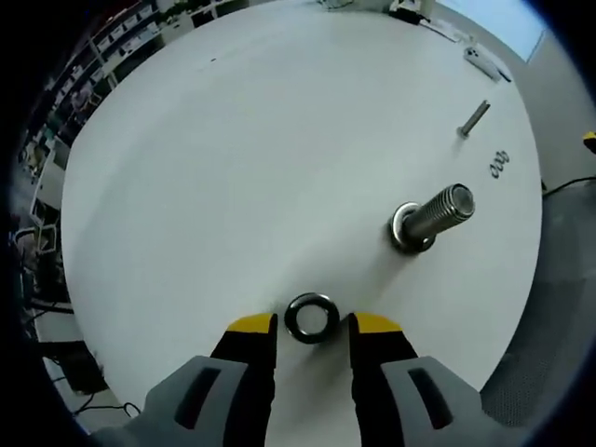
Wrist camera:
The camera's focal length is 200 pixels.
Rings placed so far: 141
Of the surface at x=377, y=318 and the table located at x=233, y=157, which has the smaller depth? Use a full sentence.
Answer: In the comparison between the surface at x=377, y=318 and the table located at x=233, y=157, the closer to the camera is the surface at x=377, y=318.
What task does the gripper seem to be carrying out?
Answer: Placing a metal ring onto a bolt
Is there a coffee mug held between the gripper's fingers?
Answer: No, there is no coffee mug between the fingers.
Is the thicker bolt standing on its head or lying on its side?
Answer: Standing on its head
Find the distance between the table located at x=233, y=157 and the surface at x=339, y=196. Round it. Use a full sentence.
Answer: The estimated distance from the surface at x=339, y=196 to the table located at x=233, y=157 is 4 in.
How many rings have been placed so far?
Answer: So far, 141 rings have been placed.
